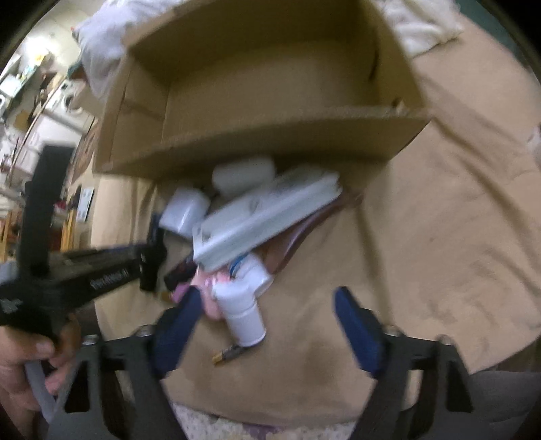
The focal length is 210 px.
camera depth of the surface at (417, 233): 14.0 cm.
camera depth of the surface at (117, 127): 16.6 cm.
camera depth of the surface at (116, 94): 15.0 cm.
